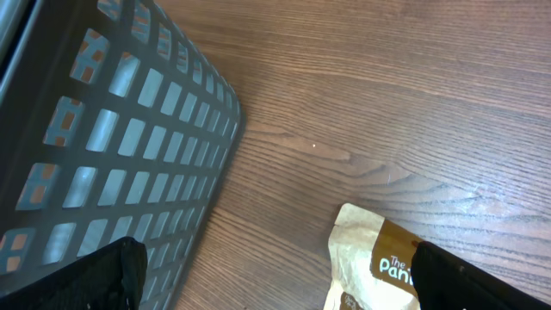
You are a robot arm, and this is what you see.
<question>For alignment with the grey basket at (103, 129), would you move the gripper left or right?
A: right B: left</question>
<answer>B</answer>
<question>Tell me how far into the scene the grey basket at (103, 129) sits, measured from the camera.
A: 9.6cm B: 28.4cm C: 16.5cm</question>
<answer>C</answer>
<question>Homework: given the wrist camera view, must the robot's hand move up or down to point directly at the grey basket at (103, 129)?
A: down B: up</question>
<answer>B</answer>
